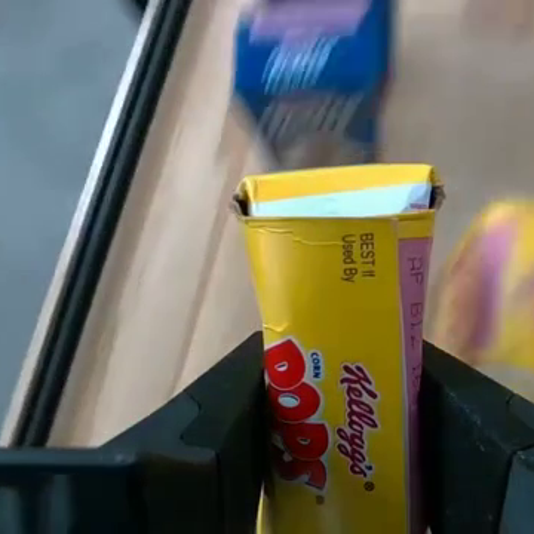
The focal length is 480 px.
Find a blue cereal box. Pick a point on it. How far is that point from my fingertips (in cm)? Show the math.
Where the fingertips would meet: at (339, 354), depth ≈ 11.0 cm
Blue cereal box: at (313, 43), depth ≈ 23.7 cm
Forward = object depth − fingertip depth = 23.7 − 11.0 = 12.7 cm
Right of the fingertips ≈ -0.1 cm
Down from the fingertips ≈ -13.1 cm
Straight-line distance = √(forward² + right² + down²) = √(12.7² + (-0.1)² + (-13.1)²) = 18.2 cm
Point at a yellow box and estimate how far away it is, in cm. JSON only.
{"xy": [340, 266], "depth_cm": 7.4}
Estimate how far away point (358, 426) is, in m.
0.08
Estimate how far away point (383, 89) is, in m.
0.23
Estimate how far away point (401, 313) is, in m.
0.07
